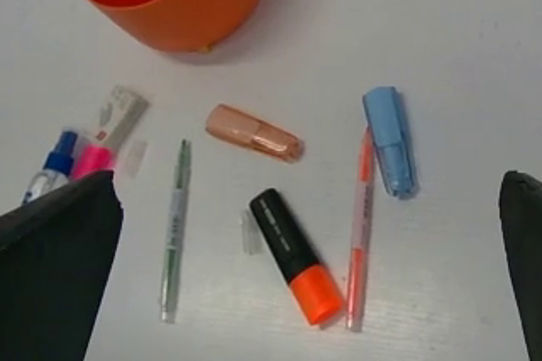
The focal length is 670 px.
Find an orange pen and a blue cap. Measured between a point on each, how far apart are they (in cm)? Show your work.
Orange pen: pixel (365, 178), depth ≈ 48.2 cm
Blue cap: pixel (383, 107), depth ≈ 48.9 cm
Gap in the image plane ≈ 5.3 cm
Depth gap = 48.9 − 48.2 = 0.7 cm
Total distance = √(gap in the image plane² + depth gap²) = √(5.3² + 0.7²) = 5.3 cm
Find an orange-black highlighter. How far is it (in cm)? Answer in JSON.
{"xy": [309, 277], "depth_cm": 45.2}
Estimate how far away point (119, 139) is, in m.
0.571
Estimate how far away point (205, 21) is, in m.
0.534
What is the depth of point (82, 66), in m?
0.631
